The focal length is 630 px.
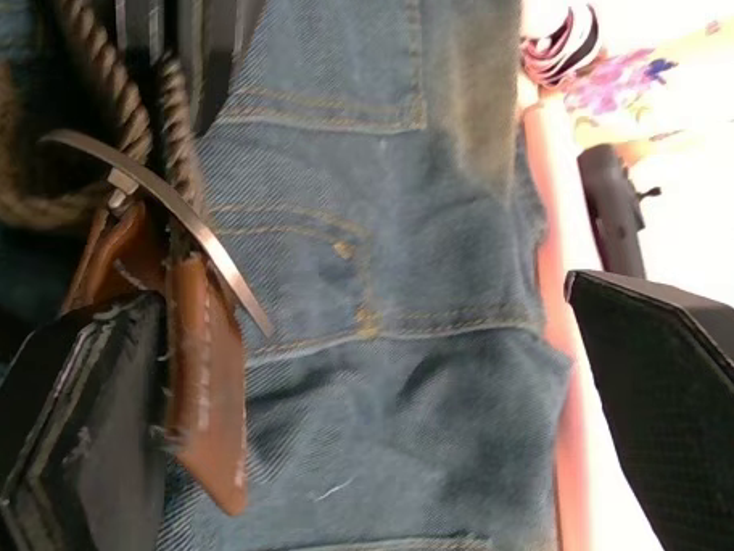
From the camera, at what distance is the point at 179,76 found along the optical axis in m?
0.113

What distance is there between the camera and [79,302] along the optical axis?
9.1 cm

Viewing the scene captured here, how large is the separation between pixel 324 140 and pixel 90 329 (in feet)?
0.504

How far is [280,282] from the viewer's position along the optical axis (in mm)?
173

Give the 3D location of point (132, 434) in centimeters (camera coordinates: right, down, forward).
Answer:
(-2.7, 1.8, 7.1)

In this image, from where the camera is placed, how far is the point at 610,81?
56.4 cm

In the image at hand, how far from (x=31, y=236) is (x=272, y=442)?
86 millimetres

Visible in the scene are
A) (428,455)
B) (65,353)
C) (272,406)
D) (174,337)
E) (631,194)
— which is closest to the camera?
(65,353)

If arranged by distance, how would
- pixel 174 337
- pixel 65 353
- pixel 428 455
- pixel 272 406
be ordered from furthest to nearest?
pixel 428 455 → pixel 272 406 → pixel 174 337 → pixel 65 353

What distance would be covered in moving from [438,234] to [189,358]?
20.8 centimetres

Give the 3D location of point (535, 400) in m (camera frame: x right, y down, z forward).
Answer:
(0.070, 0.053, 0.270)

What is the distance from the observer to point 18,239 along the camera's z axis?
0.106 metres

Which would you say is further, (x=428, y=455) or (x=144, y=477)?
(x=428, y=455)

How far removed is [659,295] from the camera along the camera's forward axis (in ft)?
0.270

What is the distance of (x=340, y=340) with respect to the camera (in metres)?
0.201

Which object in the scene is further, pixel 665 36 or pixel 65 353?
pixel 665 36

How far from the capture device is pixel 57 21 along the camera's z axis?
0.109 m

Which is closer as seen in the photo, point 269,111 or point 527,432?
point 269,111

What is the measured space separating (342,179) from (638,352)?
0.492 ft

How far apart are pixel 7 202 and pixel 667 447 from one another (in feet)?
0.338

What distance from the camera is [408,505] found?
22.8 centimetres

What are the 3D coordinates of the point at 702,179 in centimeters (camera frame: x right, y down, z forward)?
(29.6, -8.4, 58.0)

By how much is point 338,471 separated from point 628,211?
41.6 centimetres
